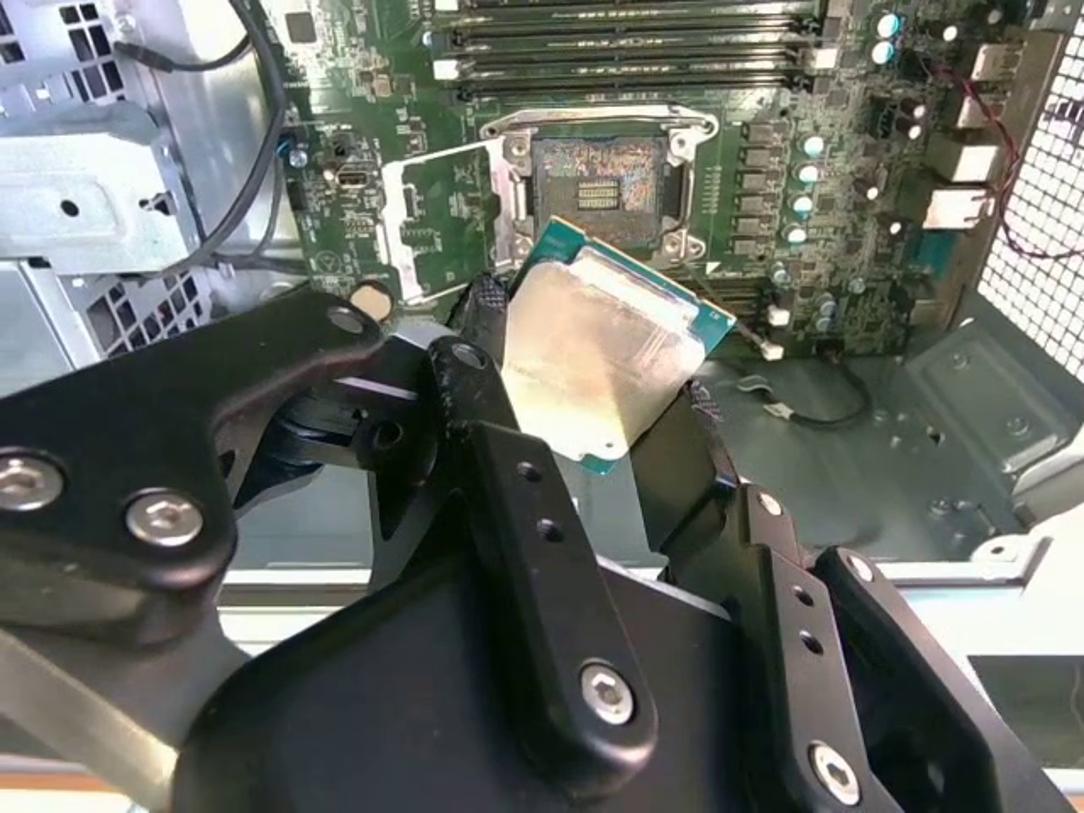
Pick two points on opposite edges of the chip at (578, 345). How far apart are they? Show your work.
Real size ≈ 4.2 cm
Edge pixels: (508, 305), (673, 399)
Size in pixels = √((673 − 508)² + (399 − 305)²) = 190 px
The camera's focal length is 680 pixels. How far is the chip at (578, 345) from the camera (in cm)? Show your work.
Depth = focal length × real size ÷ size in pixels = 680 × 4.2 ÷ 190 = 15.0 cm
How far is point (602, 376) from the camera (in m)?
0.145
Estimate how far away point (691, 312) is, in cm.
14.0
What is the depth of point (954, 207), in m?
0.278
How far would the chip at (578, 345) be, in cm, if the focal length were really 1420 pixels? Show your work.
Depth = focal length × real size ÷ size in pixels = 1420 × 4.2 ÷ 190 = 31.4 cm
